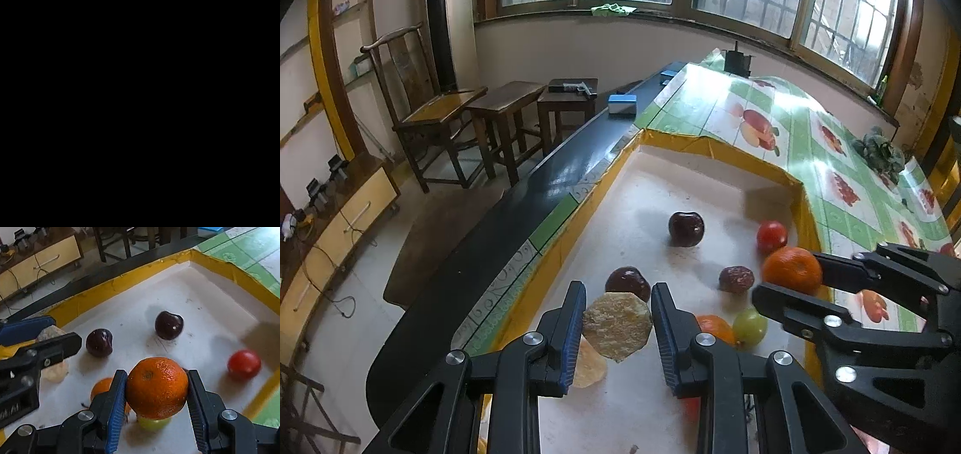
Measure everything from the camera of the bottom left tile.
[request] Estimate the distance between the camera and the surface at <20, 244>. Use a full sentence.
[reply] The surface at <20, 244> appears at a camera distance of 142 centimeters.
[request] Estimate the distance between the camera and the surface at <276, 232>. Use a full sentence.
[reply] The surface at <276, 232> appears at a camera distance of 27 centimeters.
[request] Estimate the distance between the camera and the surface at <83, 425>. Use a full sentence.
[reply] The surface at <83, 425> appears at a camera distance of 7 centimeters.
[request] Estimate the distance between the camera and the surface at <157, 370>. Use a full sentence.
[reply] The surface at <157, 370> appears at a camera distance of 10 centimeters.
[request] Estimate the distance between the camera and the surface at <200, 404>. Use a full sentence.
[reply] The surface at <200, 404> appears at a camera distance of 9 centimeters.
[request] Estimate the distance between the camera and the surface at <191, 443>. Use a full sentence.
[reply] The surface at <191, 443> appears at a camera distance of 15 centimeters.
